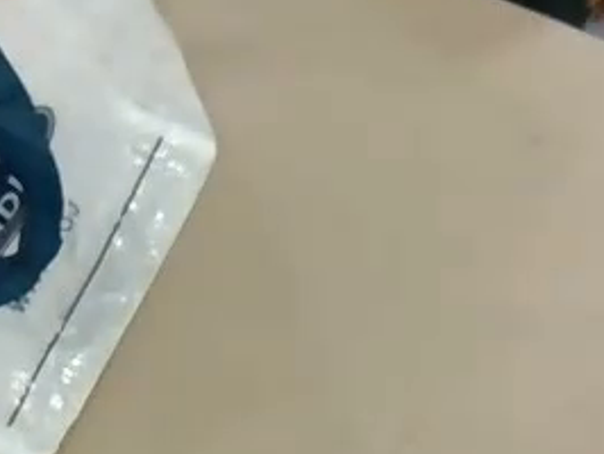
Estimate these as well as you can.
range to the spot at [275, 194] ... 53.7 cm.
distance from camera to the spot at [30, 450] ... 48.3 cm.
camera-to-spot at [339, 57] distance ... 56.8 cm.
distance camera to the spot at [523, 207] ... 51.3 cm.
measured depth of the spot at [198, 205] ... 54.2 cm.
